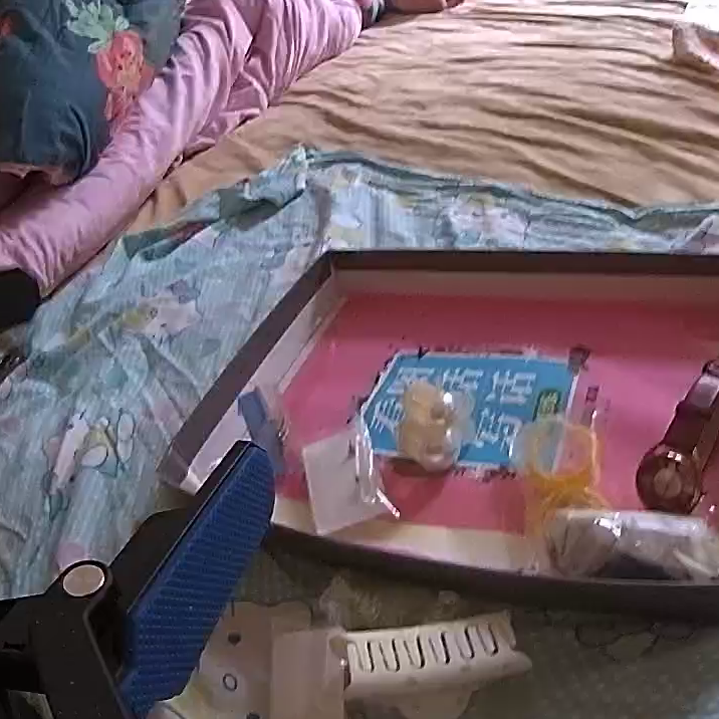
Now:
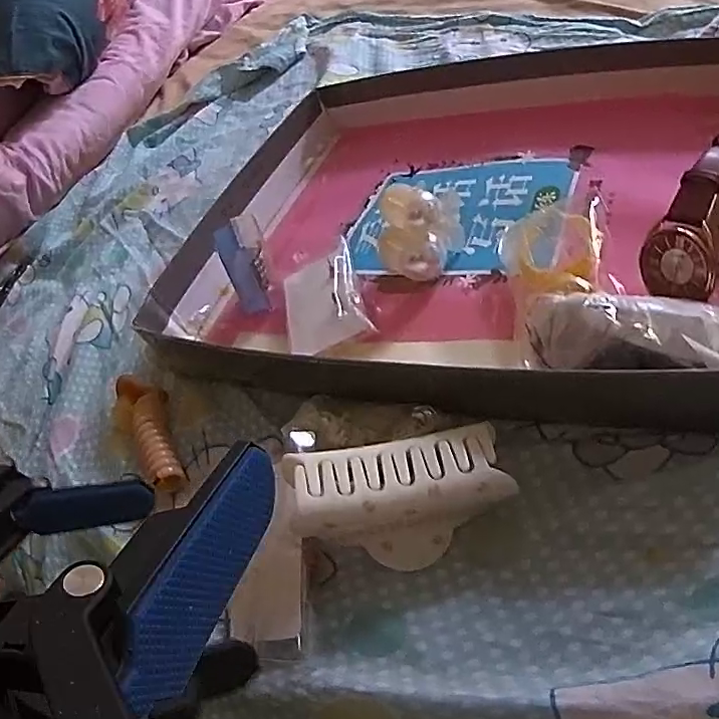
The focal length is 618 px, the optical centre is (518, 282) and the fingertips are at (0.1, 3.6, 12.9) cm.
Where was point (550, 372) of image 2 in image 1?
[563, 578]
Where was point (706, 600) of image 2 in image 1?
out of view
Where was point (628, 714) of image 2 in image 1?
out of view
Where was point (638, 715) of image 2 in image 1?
out of view
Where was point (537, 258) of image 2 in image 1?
[544, 463]
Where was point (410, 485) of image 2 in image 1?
[446, 664]
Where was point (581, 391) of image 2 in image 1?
[586, 590]
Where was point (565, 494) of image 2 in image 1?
[569, 669]
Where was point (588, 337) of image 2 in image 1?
[596, 551]
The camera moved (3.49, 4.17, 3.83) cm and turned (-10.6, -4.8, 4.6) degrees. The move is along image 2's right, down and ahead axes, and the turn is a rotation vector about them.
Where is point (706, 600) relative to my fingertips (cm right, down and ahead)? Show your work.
Same point in image 1: out of view, so can't triangulate
Depth ≈ 16.0 cm
Right of the camera ≈ 5.6 cm
Down from the camera ≈ 9.5 cm
Offset = (right, down, depth) - fingertips = (5.6, 9.5, 16.0) - (0.1, 3.6, 12.9) = (5.5, 5.9, 3.1) cm
Between the fingers? no
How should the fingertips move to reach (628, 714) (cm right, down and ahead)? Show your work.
Same point in image 1: out of view, so can't triangulate
Depth ≈ 13.6 cm
Right of the camera ≈ 3.0 cm
Down from the camera ≈ 11.8 cm
Offset = (right, down, depth) - fingertips = (3.0, 11.8, 13.6) - (0.1, 3.6, 12.9) = (2.9, 8.2, 0.7) cm
Between the fingers? no
